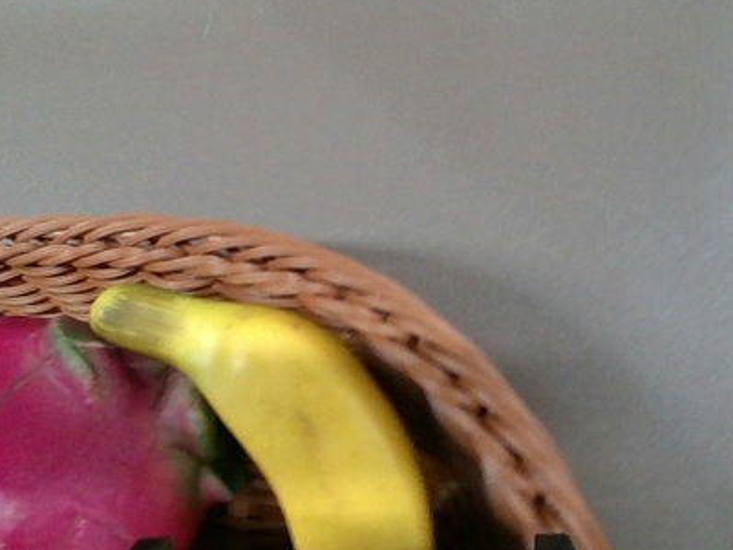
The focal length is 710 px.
**I need to know which is nearer the camera, the spot at pixel (191, 110) or the spot at pixel (81, 264).**
the spot at pixel (81, 264)

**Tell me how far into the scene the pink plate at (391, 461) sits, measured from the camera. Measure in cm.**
pink plate not visible

**Point to a banana, then give the depth in cm.**
(333, 497), 17.4 cm

**What's the z-distance of the spot at pixel (488, 357) from the camera (cm)?**
approximately 23.7 cm

**Where in the image do you see the basket, and how far from the camera (in cm)?**
(415, 362), 17.6 cm

